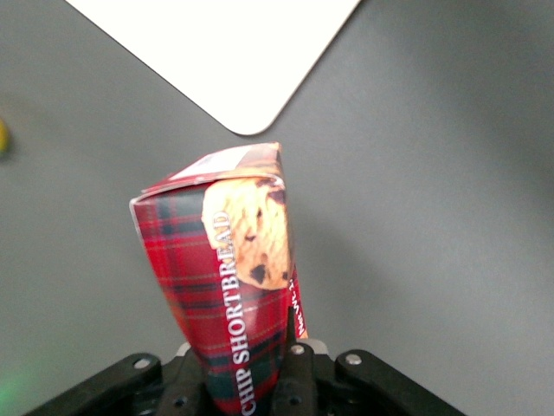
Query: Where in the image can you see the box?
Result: (230, 286)
